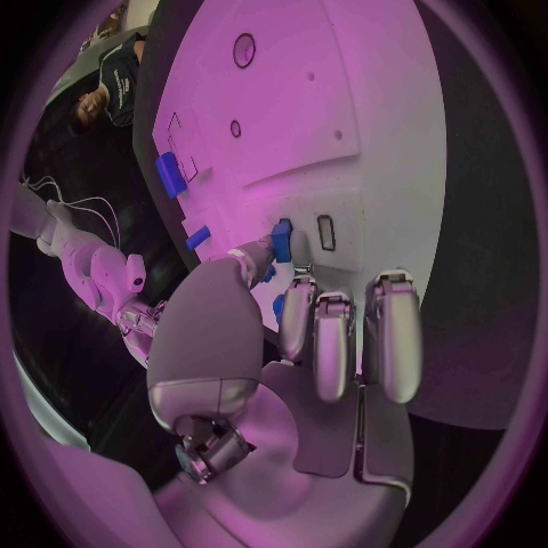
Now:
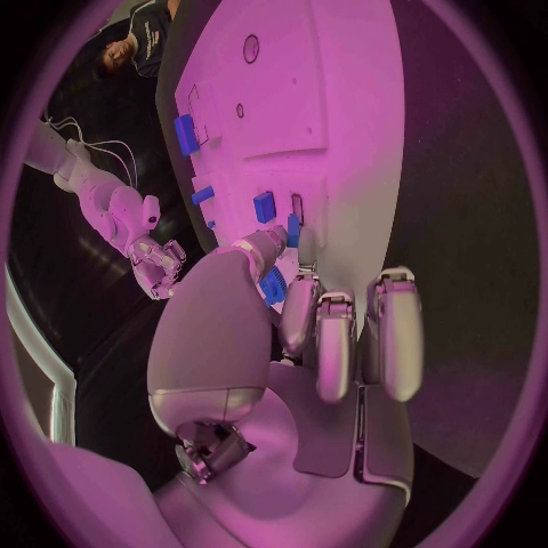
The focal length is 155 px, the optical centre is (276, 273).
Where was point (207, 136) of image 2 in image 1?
[195, 169]
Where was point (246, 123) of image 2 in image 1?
[244, 143]
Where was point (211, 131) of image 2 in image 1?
[200, 163]
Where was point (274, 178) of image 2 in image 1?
[291, 202]
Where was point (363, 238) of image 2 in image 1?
[408, 249]
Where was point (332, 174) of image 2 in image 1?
[368, 183]
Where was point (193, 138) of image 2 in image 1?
[179, 177]
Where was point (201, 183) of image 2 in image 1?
[194, 225]
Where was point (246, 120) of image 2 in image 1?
[244, 138]
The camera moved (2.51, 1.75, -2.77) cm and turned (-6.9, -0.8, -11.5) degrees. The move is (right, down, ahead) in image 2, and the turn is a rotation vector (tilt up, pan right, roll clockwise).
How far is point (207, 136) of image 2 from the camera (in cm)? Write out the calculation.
Match in image 1: (195, 169)
Lens distortion: too large to triangulate
Depth ≈ 16.2 cm
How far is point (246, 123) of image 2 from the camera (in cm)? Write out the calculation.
Match in image 1: (244, 143)
Lens distortion: too large to triangulate
Depth ≈ 12.5 cm
